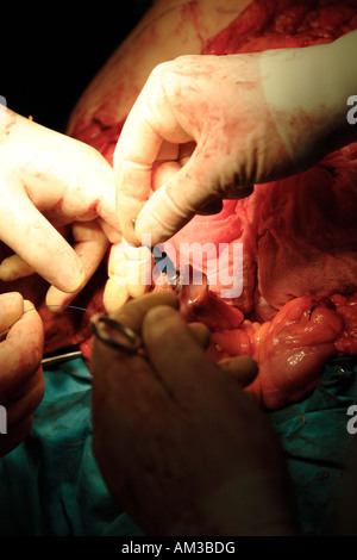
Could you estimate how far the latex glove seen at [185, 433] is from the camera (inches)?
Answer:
13.7 inches
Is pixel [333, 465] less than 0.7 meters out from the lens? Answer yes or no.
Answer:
yes
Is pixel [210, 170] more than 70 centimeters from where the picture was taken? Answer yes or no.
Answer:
no
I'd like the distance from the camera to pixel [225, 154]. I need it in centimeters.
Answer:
46.8 centimeters
